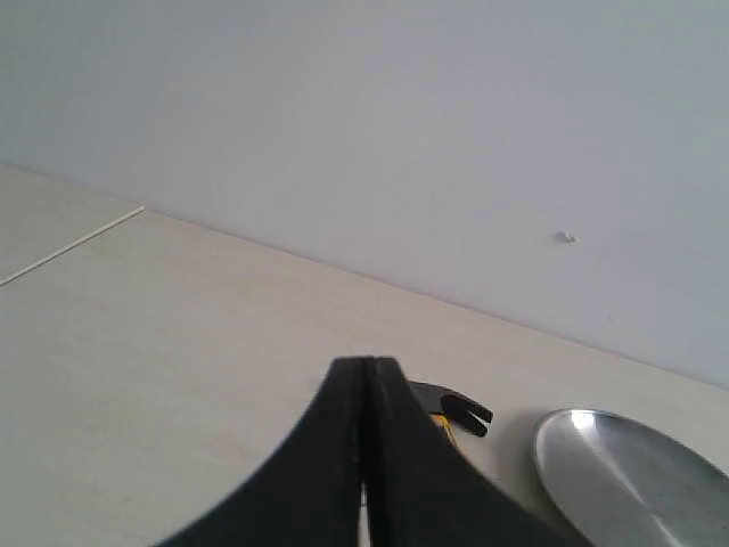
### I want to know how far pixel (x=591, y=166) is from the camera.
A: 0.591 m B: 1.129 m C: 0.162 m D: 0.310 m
A

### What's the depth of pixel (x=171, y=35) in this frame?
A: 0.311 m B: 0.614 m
B

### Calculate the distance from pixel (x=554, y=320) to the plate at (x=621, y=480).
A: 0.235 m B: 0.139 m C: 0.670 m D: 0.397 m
A

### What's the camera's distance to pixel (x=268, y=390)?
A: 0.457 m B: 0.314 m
A

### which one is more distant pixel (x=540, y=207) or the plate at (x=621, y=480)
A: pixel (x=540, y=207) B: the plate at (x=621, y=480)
A

